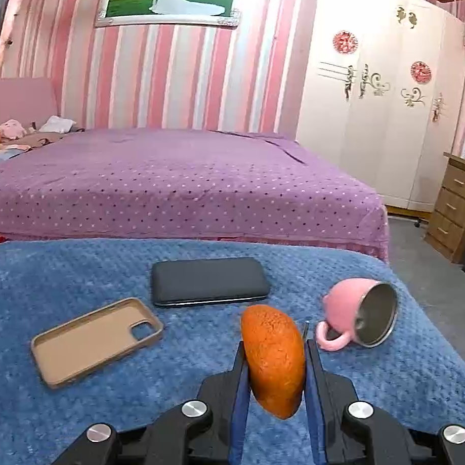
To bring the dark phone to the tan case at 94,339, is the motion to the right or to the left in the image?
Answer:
Left
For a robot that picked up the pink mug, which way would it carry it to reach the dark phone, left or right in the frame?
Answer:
Left
